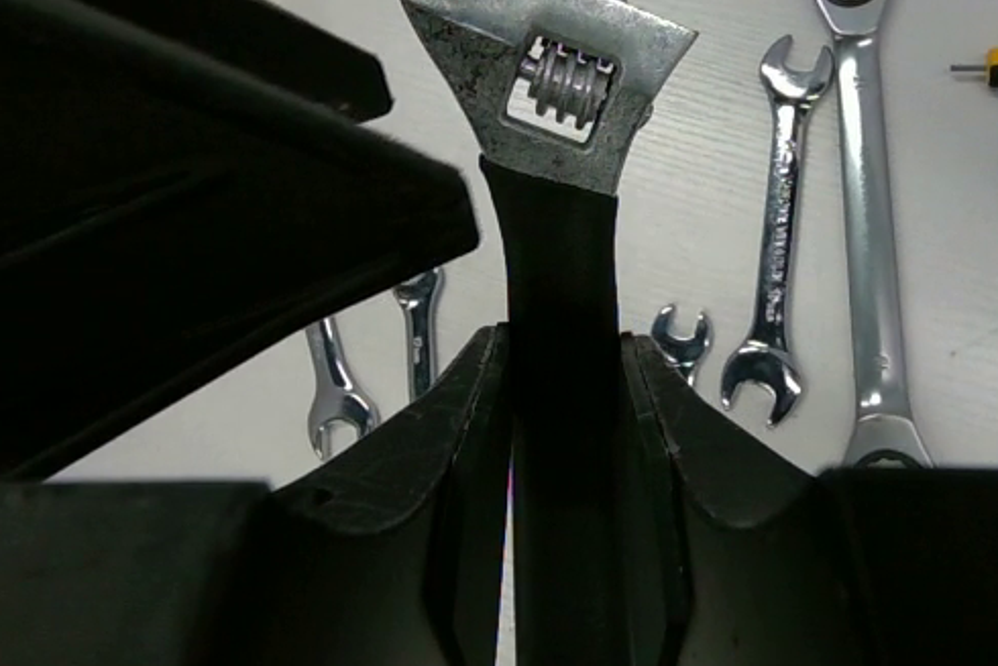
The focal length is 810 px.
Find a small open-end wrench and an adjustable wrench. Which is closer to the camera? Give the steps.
Small open-end wrench: at (760, 363), depth ≈ 31.4 cm
Adjustable wrench: at (528, 7), depth ≈ 12.4 cm
Comparison: 12.4 < 31.4
Answer: adjustable wrench
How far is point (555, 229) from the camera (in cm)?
13.5
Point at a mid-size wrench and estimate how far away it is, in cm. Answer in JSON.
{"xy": [886, 438], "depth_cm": 29.5}
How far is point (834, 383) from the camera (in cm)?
30.7
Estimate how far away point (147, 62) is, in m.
0.086
